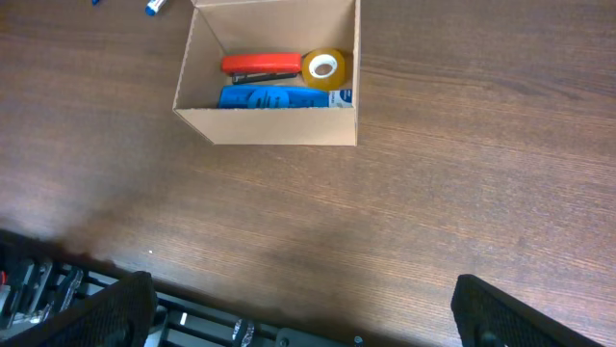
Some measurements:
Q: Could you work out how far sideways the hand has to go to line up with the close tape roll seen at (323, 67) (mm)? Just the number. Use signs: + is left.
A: -22
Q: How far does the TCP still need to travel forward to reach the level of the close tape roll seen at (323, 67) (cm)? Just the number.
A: 36.8
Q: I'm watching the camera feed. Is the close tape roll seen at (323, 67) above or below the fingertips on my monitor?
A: above
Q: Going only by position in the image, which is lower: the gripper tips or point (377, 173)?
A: the gripper tips
